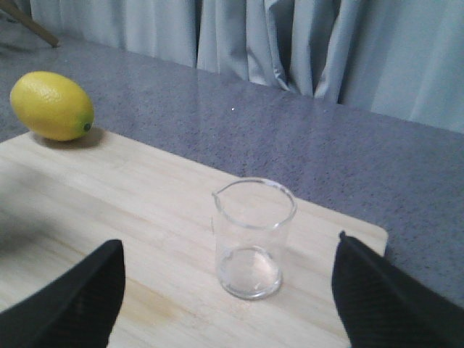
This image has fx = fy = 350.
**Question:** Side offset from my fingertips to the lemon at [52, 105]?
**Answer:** 16.9 centimeters to the left

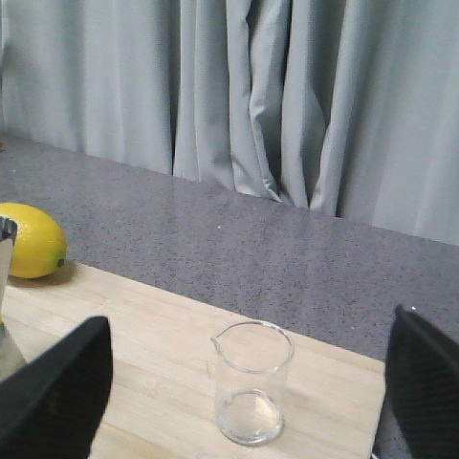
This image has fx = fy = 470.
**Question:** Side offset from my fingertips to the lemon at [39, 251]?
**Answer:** 18.5 centimeters to the left

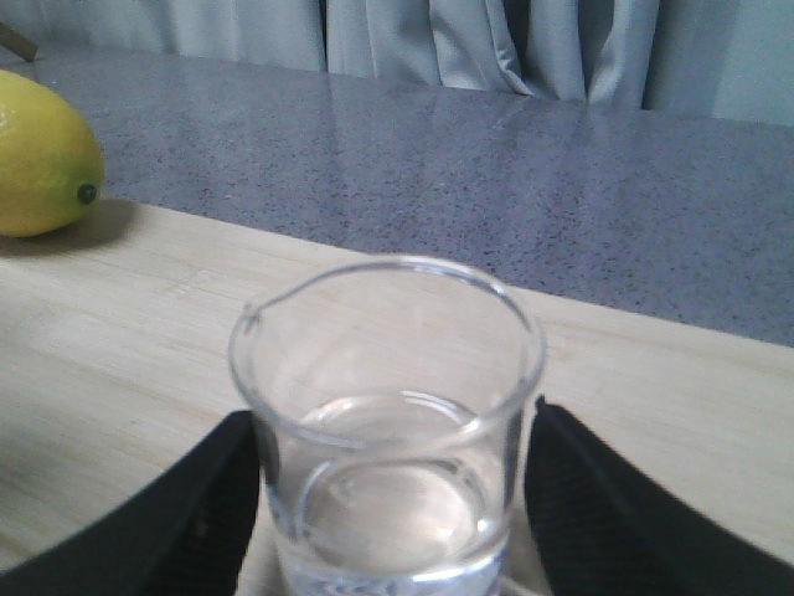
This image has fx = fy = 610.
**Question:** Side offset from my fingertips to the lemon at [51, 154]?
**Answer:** 12.8 centimeters to the left

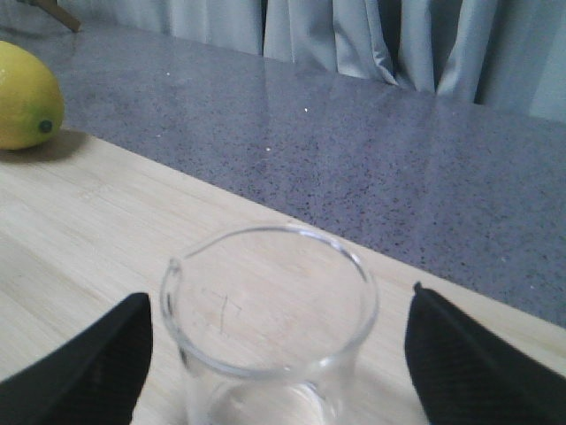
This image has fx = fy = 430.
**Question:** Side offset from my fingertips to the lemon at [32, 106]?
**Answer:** 14.7 centimeters to the left

